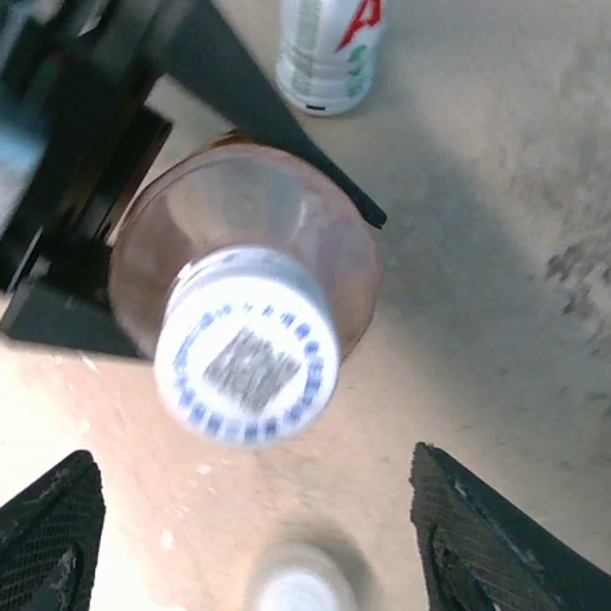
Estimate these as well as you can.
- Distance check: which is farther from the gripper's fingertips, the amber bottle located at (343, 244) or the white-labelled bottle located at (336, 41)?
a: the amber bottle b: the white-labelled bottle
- b
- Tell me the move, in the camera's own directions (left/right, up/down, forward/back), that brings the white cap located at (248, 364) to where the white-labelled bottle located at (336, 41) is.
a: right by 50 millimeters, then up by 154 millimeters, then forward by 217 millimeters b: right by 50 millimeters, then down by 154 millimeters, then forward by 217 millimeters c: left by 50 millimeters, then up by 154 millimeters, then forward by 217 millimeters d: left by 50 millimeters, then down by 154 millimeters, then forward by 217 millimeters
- a
